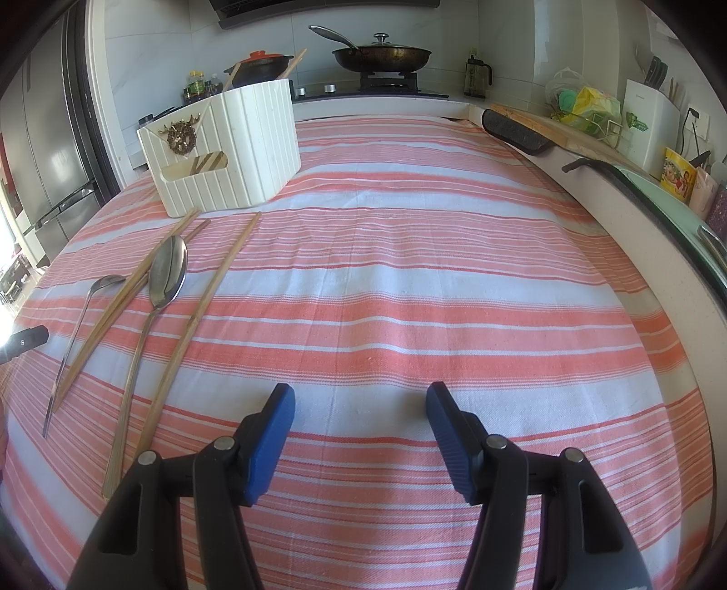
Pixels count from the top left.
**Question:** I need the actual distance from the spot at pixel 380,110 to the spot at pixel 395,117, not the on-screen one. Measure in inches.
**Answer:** roughly 2.1 inches

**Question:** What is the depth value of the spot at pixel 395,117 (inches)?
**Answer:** Close to 20.9 inches.

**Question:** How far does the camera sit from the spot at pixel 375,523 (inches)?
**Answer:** About 3.3 inches.

